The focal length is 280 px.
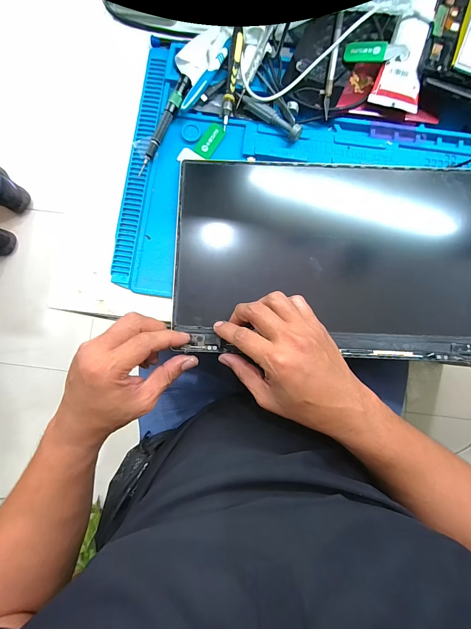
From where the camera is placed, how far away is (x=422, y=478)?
25.7 centimetres

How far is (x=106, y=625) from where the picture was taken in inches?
6.54

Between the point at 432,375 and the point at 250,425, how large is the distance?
0.98 meters

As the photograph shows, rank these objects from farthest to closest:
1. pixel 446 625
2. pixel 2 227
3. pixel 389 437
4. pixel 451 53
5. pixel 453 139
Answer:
pixel 2 227, pixel 453 139, pixel 451 53, pixel 389 437, pixel 446 625

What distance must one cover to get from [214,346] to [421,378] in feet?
3.33

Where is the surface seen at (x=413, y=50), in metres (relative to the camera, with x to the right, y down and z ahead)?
(0.204, -0.302, 0.318)

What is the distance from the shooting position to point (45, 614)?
0.19m

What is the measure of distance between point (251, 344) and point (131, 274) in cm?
17.2

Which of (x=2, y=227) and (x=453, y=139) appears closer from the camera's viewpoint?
(x=453, y=139)

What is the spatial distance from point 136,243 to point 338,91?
30.9 centimetres

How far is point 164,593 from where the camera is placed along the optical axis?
6.83 inches

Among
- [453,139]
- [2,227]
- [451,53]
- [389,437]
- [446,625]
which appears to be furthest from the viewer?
[2,227]

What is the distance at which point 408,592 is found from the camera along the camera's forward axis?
0.17m

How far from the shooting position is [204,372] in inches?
19.98

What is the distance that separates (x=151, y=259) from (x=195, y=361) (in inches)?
5.27

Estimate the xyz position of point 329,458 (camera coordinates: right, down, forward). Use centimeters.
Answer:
(9.7, 14.9, 28.7)

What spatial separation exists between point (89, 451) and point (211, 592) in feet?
0.58

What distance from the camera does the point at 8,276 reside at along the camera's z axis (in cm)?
107.9

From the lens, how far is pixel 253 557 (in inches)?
7.55

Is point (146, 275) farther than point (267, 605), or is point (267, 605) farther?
point (146, 275)

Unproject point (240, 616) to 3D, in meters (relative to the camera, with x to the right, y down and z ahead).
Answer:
(0.003, 0.176, 0.162)

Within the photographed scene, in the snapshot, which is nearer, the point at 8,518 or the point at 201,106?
the point at 8,518

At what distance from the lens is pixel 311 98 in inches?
13.20
